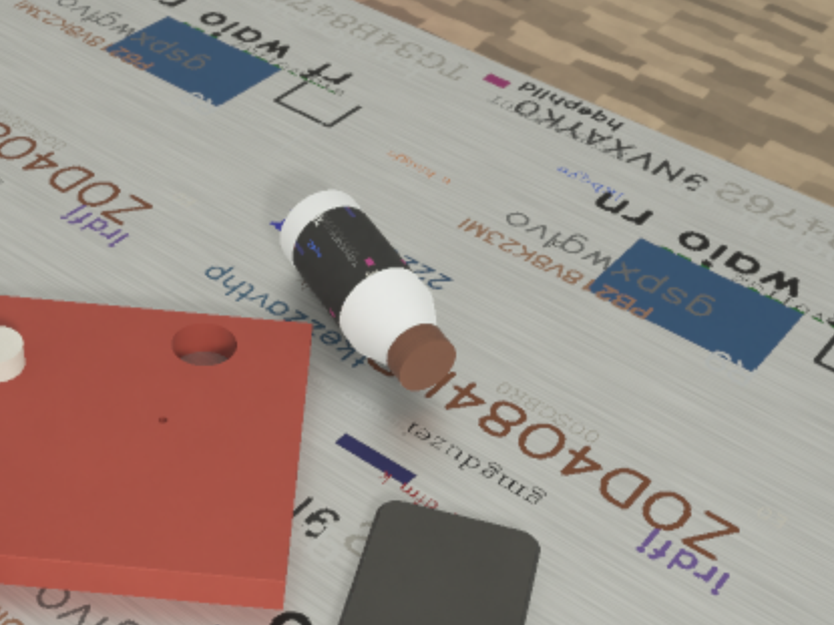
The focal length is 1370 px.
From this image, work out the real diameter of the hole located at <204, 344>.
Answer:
about 31mm
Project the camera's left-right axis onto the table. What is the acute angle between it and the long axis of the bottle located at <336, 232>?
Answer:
about 61 degrees
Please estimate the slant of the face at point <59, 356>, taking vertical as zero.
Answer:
about 90 degrees
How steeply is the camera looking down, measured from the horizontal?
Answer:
about 39 degrees
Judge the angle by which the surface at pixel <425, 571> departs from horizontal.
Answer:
about 0 degrees
